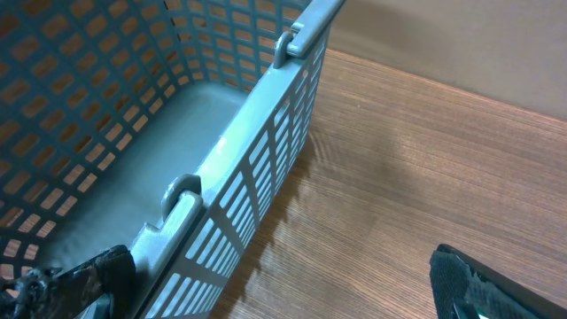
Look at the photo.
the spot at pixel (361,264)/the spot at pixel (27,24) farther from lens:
The spot at pixel (361,264)
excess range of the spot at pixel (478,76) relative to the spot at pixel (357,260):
3.8 inches
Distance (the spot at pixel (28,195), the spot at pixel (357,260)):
15.4 inches
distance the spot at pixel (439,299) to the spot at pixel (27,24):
14.5 inches
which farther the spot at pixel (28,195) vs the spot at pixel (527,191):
The spot at pixel (527,191)
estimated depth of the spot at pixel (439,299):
3.4 inches
